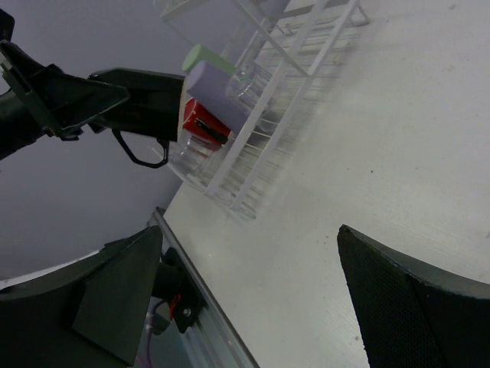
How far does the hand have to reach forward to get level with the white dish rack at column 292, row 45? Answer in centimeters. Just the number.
35.5

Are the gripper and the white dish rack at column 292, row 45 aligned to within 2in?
No

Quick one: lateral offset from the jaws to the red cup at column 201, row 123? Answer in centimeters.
9.1 to the left

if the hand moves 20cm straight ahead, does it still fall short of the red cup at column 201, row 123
Yes

